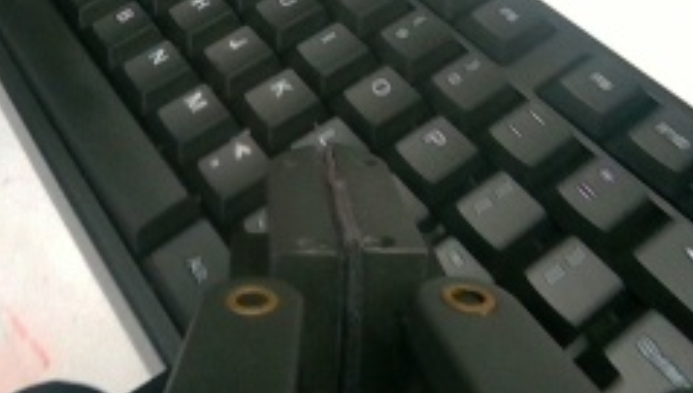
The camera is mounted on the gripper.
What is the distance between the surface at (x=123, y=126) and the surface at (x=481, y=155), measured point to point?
The distance is about 8.3 centimeters.
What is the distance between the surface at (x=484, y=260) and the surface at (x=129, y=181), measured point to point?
The distance is about 7.8 centimeters.
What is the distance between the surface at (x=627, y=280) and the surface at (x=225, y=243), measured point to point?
The distance is about 8.1 centimeters.
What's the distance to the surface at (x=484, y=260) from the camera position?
Approximately 13.2 centimeters.
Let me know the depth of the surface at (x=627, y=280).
The depth is 13.2 centimeters.
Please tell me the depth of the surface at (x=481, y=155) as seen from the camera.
14.3 centimeters from the camera.
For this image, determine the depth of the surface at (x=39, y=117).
It's roughly 15.3 centimeters from the lens.
